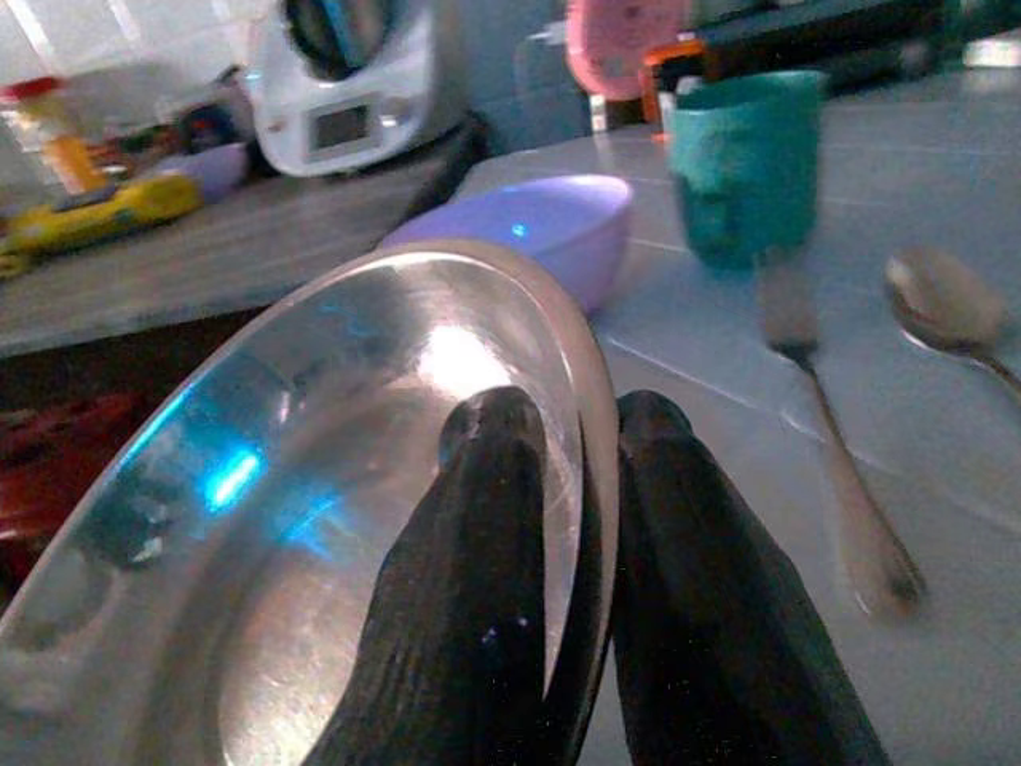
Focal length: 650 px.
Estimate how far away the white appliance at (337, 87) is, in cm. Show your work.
Actual span ≈ 30.6 cm
Edge pixels: (249, 87), (463, 87)
Apparent span = 463 - 249 = 214 px
Distance = focal length · actual span / apparent span = 650 · 30.6 / 214 = 92.9 cm
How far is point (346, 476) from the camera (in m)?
0.171
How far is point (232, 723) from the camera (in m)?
0.143
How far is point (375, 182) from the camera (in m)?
0.845
